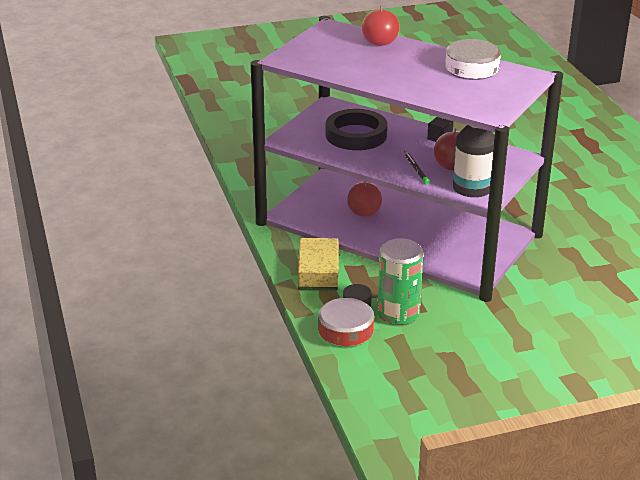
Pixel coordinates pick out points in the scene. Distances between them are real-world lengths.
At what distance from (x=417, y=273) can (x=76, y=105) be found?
2.78 meters

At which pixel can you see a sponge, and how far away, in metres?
(318,264), 1.881 metres

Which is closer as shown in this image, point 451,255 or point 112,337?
point 451,255

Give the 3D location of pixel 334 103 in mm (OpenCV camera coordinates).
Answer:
(26, -243, 2088)

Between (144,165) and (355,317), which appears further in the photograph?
(144,165)

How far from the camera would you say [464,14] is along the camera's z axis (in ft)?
9.27

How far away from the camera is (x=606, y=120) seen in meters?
2.37

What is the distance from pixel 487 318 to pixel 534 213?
0.26 meters

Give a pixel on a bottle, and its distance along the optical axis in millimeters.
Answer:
[473, 162], 1789 millimeters

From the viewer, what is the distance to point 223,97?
2.46 m

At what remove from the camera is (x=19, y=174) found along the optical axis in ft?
5.03

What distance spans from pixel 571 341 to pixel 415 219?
0.39 metres

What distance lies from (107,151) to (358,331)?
2428mm

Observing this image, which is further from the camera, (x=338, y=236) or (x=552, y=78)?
(x=338, y=236)

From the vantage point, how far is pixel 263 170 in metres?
1.98

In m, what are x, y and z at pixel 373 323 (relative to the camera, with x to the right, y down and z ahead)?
(0.081, 0.126, 1.776)

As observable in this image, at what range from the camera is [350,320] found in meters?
1.76

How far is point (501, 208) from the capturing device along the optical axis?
1.81 m

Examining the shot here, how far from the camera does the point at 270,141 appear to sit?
1971 mm
